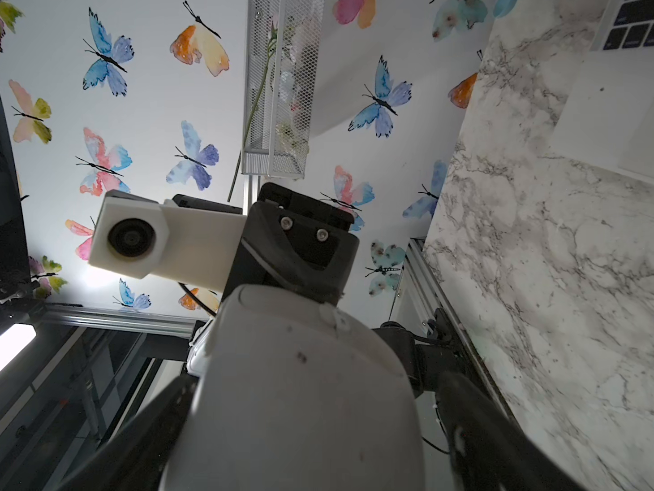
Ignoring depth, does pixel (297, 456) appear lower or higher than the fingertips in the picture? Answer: lower
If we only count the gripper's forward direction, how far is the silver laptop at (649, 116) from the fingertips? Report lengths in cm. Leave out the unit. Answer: 19.2
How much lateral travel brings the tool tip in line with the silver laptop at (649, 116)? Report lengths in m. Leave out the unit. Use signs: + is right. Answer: +0.272
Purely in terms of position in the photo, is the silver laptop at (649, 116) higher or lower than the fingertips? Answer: higher
